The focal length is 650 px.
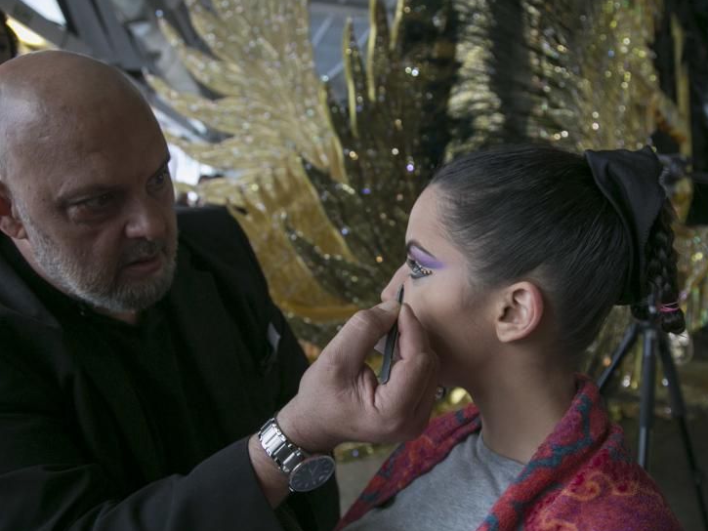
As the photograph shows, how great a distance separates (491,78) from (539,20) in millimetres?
230

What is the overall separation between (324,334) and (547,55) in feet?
3.76

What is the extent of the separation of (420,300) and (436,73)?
149cm

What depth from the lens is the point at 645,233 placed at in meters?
0.68

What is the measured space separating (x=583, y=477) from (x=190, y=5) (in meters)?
1.96

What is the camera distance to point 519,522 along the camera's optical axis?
2.22ft

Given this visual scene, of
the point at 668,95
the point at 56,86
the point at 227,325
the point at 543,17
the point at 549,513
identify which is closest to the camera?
the point at 549,513

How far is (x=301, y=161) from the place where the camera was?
2.07 meters

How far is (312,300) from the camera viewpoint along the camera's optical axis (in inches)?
85.8

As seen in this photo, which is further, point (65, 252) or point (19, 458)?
point (65, 252)

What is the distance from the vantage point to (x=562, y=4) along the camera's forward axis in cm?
207

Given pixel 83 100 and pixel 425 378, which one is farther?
pixel 83 100

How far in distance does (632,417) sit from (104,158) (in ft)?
7.47

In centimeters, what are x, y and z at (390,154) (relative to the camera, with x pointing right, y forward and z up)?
(11, 205, 35)

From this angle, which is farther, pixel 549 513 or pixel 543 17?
pixel 543 17

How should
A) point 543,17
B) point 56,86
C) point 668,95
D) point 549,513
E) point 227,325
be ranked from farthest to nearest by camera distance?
point 668,95, point 543,17, point 227,325, point 56,86, point 549,513

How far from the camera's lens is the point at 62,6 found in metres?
2.47

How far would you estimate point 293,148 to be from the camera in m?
2.16

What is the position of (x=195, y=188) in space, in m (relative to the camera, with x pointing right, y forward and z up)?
(-0.53, 2.20, 0.26)

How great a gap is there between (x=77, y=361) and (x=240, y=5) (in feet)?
5.25

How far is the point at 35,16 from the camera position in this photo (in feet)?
5.32

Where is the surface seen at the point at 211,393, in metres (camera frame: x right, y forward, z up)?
(-0.23, 1.04, -0.20)

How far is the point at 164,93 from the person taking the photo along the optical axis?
223cm
